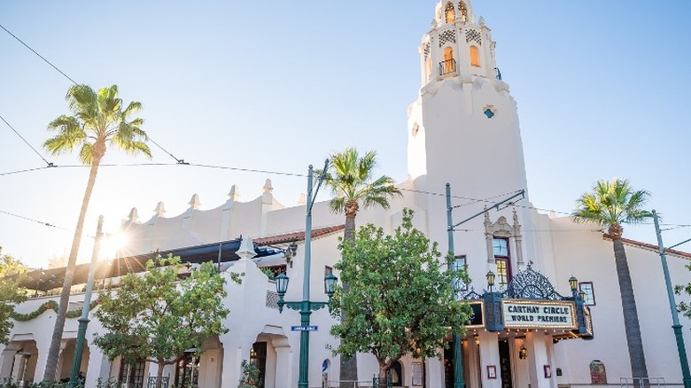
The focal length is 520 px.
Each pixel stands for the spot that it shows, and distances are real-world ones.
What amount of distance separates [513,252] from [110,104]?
21.5 meters

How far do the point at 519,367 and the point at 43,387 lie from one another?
859 inches

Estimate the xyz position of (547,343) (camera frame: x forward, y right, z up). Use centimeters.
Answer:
(2617, 1009, -748)

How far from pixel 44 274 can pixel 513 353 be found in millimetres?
27803

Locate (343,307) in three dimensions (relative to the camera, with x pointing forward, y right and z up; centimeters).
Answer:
(1739, -7, -379)

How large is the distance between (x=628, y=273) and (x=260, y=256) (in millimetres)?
18841

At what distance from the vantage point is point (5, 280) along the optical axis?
27.5 meters

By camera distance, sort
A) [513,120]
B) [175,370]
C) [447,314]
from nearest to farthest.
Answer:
1. [447,314]
2. [175,370]
3. [513,120]

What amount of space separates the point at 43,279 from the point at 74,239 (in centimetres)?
1410

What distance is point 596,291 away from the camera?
1150 inches

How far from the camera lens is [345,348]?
1709cm

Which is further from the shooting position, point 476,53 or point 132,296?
point 476,53

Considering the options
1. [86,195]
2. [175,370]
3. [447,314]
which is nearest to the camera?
[447,314]

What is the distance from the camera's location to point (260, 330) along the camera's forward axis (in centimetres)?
2247

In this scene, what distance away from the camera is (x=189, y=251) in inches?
1093

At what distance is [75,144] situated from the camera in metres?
22.7

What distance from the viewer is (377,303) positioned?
1694 cm

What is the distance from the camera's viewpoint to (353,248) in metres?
18.4

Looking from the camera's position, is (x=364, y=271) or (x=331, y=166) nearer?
(x=364, y=271)

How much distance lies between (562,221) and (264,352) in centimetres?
1858

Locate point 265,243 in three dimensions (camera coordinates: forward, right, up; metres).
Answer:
(27.73, -4.25, -2.61)

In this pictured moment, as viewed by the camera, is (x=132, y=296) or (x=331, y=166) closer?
(x=132, y=296)

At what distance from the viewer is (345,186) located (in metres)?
24.8
